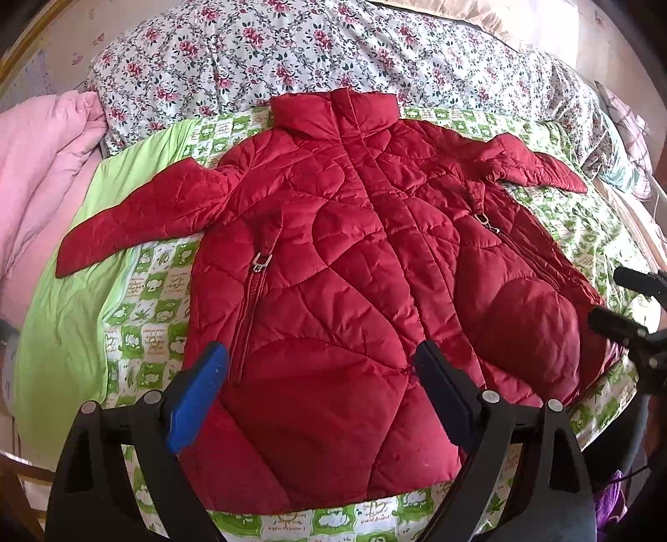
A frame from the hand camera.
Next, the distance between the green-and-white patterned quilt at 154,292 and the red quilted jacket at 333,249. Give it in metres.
0.253
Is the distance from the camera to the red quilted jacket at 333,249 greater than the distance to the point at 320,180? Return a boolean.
false
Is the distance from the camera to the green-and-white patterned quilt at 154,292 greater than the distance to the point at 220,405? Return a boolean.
true
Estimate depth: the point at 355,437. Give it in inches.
6.2
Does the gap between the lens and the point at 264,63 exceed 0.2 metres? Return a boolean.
true
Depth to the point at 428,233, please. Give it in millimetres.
300
